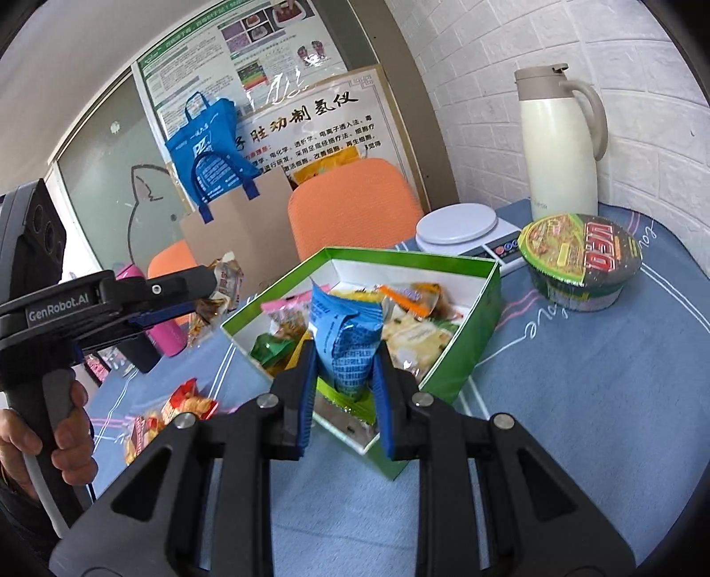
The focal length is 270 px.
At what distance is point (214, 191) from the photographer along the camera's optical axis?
0.89 meters

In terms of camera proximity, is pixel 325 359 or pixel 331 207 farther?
pixel 331 207

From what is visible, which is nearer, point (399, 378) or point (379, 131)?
point (399, 378)

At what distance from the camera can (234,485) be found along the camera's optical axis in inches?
1.69

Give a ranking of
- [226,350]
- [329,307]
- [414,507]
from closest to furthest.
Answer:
1. [329,307]
2. [414,507]
3. [226,350]

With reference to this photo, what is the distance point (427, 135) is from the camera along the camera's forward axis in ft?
3.04

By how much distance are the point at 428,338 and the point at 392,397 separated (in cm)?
13.4

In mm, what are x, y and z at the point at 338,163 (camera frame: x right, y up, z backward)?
(-16, 447, -981)

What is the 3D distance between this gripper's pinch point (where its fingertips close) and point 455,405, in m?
0.14

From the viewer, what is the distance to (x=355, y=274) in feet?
1.35

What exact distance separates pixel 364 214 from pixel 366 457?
0.66 meters

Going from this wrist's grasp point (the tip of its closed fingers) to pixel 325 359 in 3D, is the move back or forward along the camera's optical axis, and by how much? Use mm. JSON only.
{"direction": "back", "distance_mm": 23}

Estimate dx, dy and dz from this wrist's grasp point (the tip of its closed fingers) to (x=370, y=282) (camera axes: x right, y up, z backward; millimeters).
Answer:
(39, 33, -268)

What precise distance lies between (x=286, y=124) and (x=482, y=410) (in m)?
1.05

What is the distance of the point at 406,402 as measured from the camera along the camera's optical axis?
77 mm

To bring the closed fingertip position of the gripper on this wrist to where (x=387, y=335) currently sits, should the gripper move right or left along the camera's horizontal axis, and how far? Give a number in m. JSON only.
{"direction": "right", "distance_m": 0.033}

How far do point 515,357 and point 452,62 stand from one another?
0.79 meters

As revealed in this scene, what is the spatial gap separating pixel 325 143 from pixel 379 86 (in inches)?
12.35

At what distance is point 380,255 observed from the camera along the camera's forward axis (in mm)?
351

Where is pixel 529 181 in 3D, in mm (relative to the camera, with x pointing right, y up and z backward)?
(305, 160, -347)

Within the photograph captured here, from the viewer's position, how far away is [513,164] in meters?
0.55

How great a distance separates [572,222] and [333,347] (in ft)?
1.14

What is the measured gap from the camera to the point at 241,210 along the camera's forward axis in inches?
32.08

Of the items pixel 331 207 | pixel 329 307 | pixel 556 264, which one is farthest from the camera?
pixel 331 207

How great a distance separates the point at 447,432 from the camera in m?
0.06

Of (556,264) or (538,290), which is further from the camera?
(538,290)

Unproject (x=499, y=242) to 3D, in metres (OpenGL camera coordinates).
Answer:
(0.224, 0.053, -0.342)
